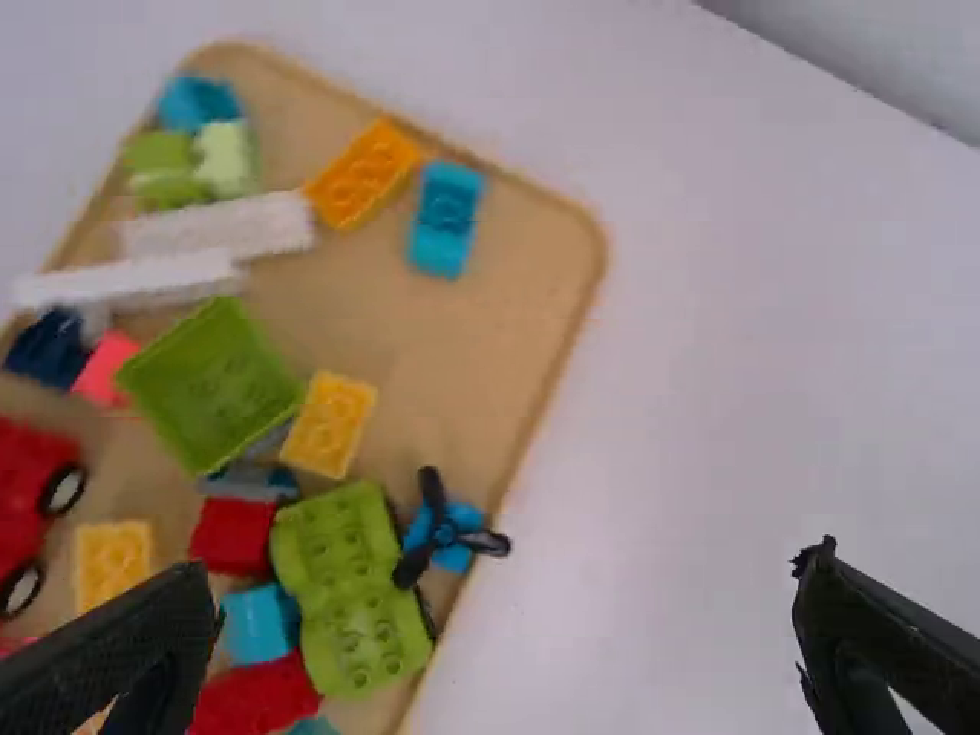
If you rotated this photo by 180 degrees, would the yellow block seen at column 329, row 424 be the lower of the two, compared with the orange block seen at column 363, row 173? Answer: No
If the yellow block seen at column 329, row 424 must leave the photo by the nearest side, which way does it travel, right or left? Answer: Left
